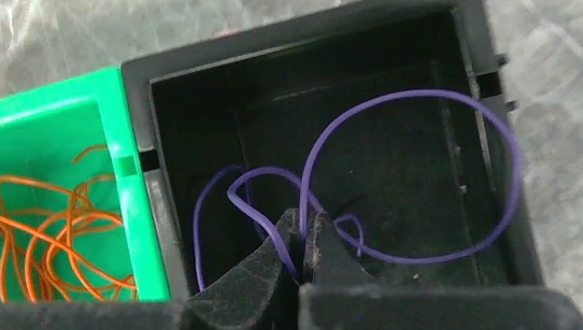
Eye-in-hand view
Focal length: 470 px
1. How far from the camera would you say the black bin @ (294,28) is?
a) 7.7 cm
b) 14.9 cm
b
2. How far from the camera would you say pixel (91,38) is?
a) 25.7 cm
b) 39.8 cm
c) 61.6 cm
a
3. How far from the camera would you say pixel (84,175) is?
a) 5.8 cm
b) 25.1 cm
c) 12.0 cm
b
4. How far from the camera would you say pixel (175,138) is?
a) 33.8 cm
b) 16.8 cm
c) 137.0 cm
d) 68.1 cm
b
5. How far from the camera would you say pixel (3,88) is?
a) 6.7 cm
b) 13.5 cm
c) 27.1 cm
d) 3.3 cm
c
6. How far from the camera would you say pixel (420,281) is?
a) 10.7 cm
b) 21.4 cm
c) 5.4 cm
b
